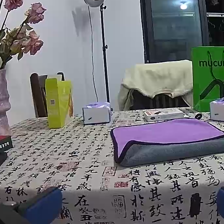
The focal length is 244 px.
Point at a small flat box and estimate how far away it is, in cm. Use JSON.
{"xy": [163, 113], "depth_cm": 88.9}
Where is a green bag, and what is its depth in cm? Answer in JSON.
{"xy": [214, 78], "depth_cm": 96.4}
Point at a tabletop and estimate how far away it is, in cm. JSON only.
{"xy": [174, 182], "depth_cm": 37.3}
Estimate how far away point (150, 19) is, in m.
2.38
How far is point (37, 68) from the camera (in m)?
1.29
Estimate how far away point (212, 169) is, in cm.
41.0
